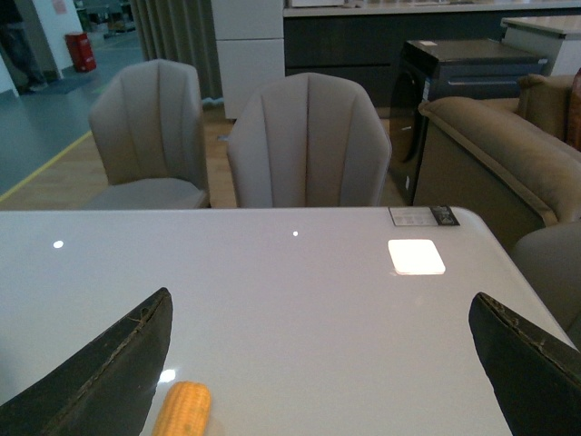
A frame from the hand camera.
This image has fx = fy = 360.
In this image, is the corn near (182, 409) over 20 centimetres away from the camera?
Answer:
Yes.
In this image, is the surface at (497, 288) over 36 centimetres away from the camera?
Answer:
Yes.
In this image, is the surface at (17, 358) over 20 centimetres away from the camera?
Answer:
Yes.
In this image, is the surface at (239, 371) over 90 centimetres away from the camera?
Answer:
No.
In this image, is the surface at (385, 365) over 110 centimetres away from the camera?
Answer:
No.
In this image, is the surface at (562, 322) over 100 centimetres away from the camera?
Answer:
No.
